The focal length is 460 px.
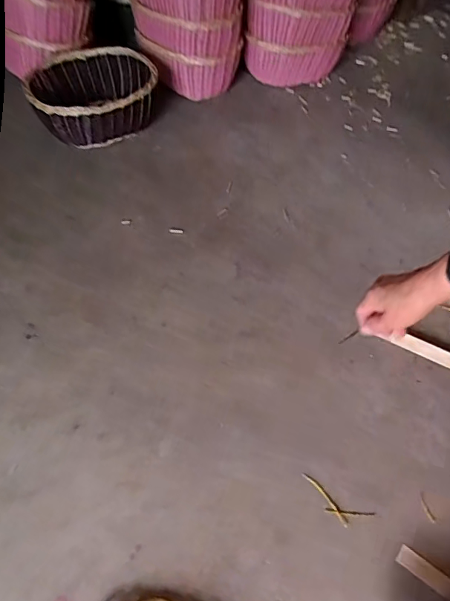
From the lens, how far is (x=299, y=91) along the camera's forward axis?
197.5cm

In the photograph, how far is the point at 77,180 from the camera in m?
1.517

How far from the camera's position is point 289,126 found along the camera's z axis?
1.781 meters

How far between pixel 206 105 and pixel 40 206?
2.567ft

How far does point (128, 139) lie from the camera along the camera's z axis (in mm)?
1656

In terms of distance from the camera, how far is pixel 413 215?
1546mm

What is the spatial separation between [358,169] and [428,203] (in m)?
0.276

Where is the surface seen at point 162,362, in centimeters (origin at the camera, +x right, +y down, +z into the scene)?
(-15.3, 15.3, 114.1)

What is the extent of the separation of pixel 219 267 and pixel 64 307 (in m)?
0.430

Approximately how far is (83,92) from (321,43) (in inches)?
37.72

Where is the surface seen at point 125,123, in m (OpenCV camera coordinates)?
(-0.341, -0.602, 1.624)

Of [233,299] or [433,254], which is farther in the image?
[433,254]

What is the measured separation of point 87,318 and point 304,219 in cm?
73.8

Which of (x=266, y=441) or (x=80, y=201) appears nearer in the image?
(x=266, y=441)

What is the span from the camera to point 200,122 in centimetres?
177.6

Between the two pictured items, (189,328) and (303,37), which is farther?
(303,37)

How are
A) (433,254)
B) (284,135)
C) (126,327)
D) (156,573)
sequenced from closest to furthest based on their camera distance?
(156,573), (126,327), (433,254), (284,135)

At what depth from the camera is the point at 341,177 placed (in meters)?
1.639

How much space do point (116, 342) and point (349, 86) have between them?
1582 mm

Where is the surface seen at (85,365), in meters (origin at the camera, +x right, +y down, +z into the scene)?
(-0.335, 0.158, 1.112)

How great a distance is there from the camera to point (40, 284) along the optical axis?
4.028 feet

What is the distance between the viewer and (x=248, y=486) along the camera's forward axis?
96.8 cm

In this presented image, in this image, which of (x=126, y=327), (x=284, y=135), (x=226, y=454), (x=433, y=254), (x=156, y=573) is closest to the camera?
(x=156, y=573)
